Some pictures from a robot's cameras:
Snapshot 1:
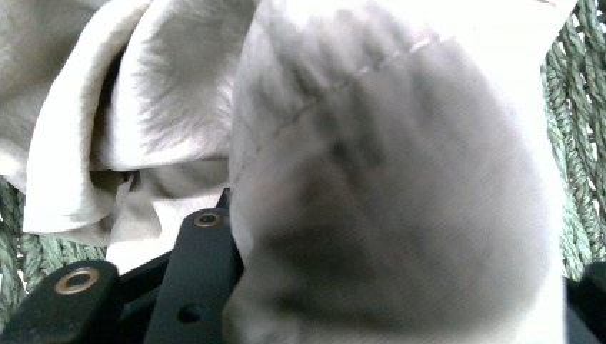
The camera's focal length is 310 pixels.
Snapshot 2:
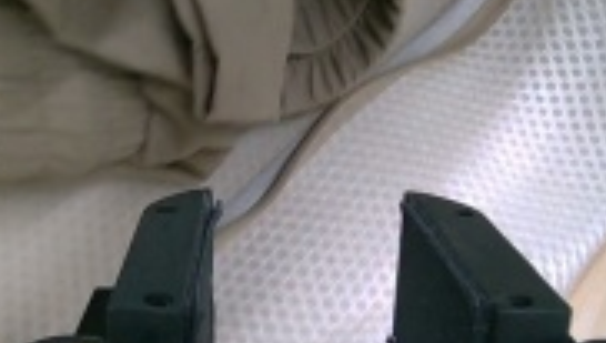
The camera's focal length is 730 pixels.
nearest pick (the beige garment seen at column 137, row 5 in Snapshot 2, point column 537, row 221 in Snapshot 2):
the beige garment seen at column 137, row 5 in Snapshot 2
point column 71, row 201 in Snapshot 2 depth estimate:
186 mm
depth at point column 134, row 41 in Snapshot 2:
159 mm
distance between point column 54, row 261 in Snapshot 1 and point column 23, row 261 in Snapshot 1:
12 mm
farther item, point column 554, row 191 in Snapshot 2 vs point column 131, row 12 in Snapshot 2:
point column 554, row 191 in Snapshot 2
